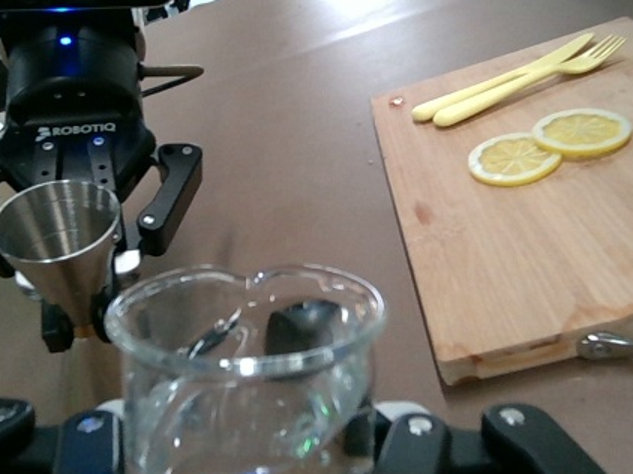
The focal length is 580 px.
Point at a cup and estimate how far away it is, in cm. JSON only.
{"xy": [249, 371], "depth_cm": 11.4}
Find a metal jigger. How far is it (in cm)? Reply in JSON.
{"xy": [56, 231], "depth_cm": 25.0}
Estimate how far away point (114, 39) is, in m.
0.321
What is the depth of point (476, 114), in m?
0.444
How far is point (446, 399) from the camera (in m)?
0.258
